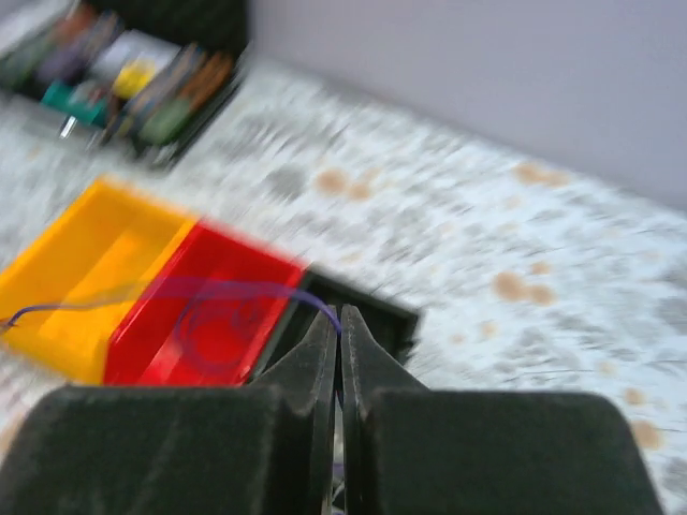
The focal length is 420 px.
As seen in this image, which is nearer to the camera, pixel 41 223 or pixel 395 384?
pixel 395 384

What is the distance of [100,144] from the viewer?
54.4 cm

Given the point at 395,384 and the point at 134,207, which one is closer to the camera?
the point at 395,384

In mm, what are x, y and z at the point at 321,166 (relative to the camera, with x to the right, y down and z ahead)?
(-30, -129, 571)

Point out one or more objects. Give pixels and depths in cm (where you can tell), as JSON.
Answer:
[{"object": "red bin", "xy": [205, 322], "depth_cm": 44.4}, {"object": "purple cable", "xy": [205, 290]}, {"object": "yellow bin", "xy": [86, 279], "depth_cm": 45.4}]

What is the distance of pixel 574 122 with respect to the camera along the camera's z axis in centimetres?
57.3

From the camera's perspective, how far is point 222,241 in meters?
0.419

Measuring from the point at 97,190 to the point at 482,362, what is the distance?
0.442 metres

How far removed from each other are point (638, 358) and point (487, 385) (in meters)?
0.190

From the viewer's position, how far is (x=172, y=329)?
1.427ft

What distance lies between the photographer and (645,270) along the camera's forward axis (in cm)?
54.2

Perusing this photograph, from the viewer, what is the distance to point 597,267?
537 mm

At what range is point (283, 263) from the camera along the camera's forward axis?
1.329 ft

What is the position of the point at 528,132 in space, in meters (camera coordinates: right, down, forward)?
(0.269, -0.189, 0.609)

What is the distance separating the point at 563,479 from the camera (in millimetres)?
30

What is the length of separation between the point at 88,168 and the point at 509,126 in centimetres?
57.7

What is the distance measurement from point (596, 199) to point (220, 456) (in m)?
0.685

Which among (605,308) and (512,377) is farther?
(605,308)
